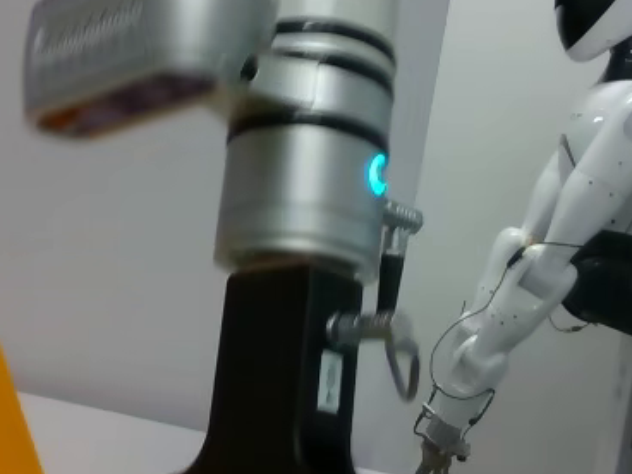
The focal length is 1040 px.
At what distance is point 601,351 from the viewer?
8.988 feet

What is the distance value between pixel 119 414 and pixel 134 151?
21.0 centimetres

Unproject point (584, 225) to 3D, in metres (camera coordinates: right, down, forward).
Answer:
(0.476, -0.021, 1.912)

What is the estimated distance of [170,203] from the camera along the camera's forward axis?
0.842 metres

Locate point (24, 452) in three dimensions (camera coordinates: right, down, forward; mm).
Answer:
(-133, 99, 477)

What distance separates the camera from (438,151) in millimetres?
2678

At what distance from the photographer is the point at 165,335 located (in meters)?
0.852

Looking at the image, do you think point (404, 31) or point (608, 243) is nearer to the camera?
point (404, 31)

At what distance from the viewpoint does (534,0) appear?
2642 millimetres

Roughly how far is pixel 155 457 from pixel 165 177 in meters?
0.227

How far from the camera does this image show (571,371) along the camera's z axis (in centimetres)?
275.1

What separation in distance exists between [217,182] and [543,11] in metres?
1.987

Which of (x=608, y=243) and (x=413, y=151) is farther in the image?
(x=608, y=243)

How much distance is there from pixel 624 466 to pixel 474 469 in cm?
80.3

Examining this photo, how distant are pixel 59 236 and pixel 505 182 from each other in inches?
77.77

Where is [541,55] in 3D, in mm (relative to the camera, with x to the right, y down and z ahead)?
(562, -454, 2655)

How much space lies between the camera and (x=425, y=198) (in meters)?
2.691

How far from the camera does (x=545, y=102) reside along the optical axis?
2.669 m

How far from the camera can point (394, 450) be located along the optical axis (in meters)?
2.434

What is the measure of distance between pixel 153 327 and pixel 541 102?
6.527ft
